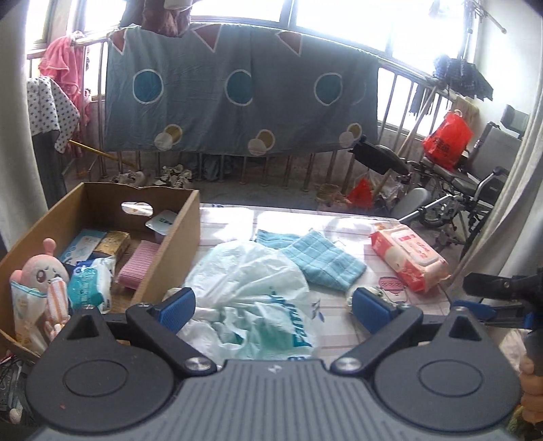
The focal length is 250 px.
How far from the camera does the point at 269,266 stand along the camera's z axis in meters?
0.292

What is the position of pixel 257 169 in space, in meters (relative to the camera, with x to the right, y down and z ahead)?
(-0.111, -0.402, 1.639)

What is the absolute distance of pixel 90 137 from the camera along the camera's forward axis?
1.345 meters

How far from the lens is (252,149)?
149.3 cm

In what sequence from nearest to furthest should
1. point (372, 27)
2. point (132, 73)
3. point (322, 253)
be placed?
point (322, 253) → point (132, 73) → point (372, 27)

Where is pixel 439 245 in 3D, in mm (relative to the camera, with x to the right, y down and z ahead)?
(813, 73, 1048)

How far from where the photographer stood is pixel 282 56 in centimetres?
118.1

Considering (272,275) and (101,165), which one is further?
(101,165)

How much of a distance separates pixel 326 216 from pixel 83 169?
1.658 metres

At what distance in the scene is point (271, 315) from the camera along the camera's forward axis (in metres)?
0.234

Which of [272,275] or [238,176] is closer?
[272,275]

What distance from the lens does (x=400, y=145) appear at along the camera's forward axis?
5.176 ft

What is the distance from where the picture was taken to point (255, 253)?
1.016 ft

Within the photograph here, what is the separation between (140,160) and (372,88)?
5.175 ft

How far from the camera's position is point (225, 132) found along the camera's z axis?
141.1 cm

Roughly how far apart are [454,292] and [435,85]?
1.331 meters

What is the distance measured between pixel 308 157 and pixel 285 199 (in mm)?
335

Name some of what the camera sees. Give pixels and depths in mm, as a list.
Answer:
- checked table (339, 339): 355 mm
